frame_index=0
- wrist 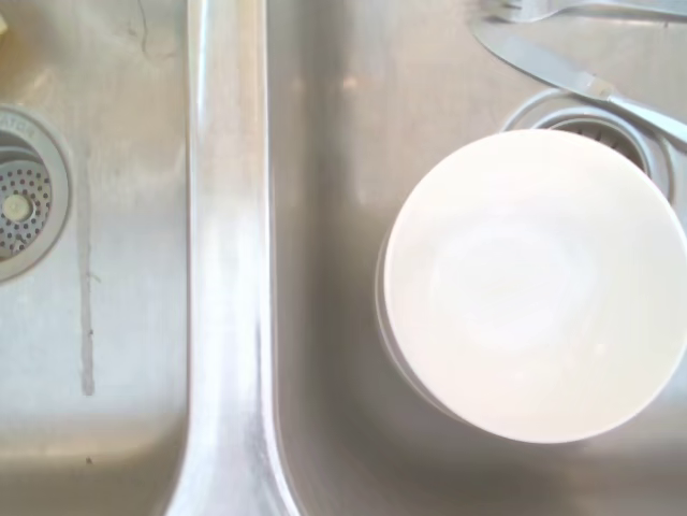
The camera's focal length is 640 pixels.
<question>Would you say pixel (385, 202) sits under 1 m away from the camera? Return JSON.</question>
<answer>{"result": true}</answer>
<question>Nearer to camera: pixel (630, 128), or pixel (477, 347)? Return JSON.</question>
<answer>{"result": "pixel (477, 347)"}</answer>
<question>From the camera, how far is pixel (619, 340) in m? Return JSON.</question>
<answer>{"result_m": 0.300}</answer>
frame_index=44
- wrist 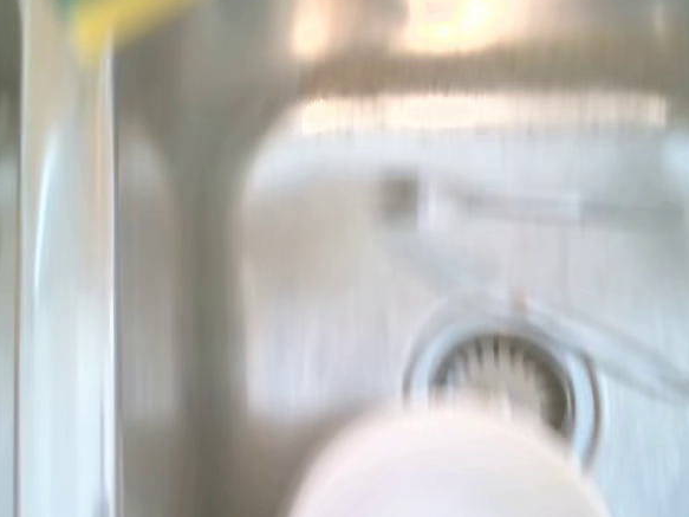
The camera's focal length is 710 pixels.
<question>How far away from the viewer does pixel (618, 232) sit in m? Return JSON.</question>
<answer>{"result_m": 0.514}</answer>
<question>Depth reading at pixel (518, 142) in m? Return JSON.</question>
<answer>{"result_m": 0.515}</answer>
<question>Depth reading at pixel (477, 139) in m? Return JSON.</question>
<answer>{"result_m": 0.512}</answer>
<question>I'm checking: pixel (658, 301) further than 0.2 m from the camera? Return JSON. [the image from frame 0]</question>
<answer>{"result": true}</answer>
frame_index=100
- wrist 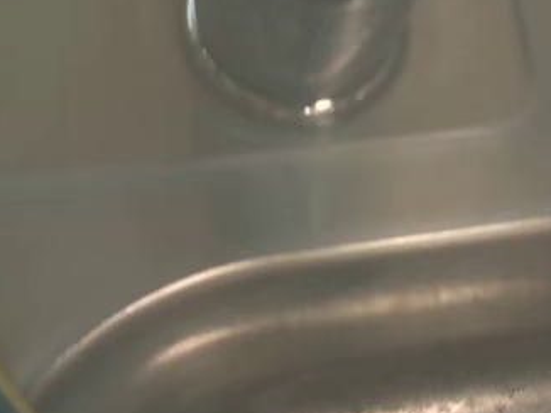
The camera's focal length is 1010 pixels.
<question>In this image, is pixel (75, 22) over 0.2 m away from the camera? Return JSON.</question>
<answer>{"result": true}</answer>
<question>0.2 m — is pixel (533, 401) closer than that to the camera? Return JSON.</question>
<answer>{"result": false}</answer>
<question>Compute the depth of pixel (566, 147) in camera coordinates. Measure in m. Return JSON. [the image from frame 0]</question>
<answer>{"result_m": 0.296}</answer>
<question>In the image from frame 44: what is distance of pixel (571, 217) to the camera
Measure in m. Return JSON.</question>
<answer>{"result_m": 0.512}</answer>
